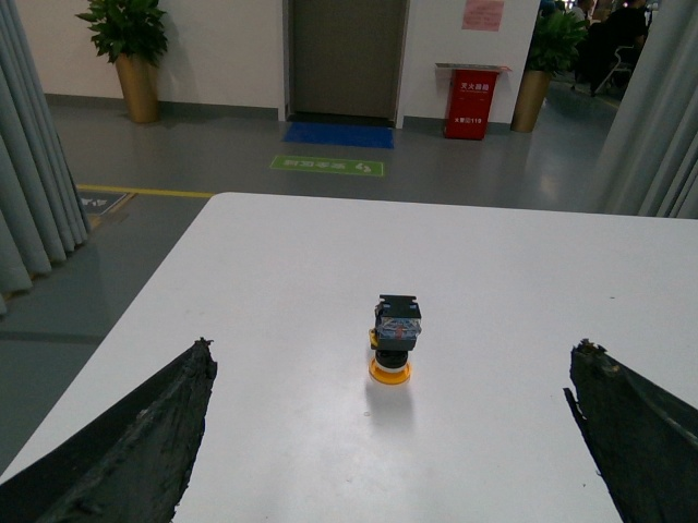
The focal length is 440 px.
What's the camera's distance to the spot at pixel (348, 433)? Measured from the camera, the spot at pixel (348, 433) is 12.8 inches away.
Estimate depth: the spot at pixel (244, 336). Relative to the camera, the spot at pixel (244, 336) sits at a depth of 16.6 inches.
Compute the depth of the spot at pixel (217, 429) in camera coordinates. The spot at pixel (217, 429) appears at a camera distance of 12.7 inches.
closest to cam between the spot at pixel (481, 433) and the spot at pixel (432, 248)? Between the spot at pixel (432, 248) and the spot at pixel (481, 433), the nearer to the camera turns out to be the spot at pixel (481, 433).
